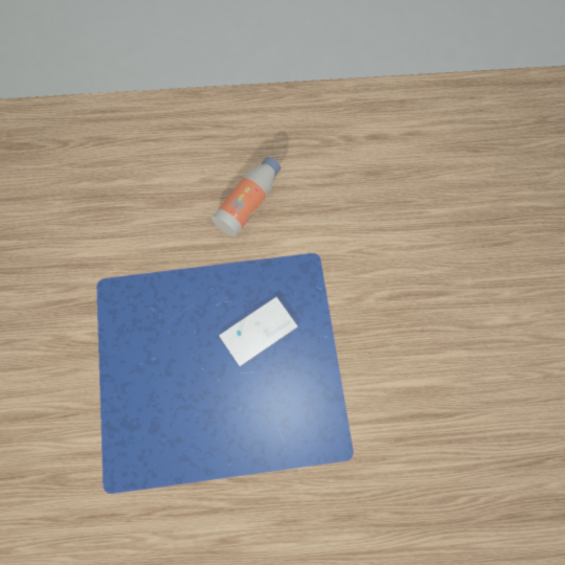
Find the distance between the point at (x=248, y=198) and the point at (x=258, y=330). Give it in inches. 8
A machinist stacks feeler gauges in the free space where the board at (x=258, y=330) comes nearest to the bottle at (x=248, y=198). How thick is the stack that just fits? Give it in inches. 4
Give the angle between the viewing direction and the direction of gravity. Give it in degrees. 17
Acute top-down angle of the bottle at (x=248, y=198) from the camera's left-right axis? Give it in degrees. 56
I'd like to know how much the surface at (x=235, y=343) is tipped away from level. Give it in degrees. 0
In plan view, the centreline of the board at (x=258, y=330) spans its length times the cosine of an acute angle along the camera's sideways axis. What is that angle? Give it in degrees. 35
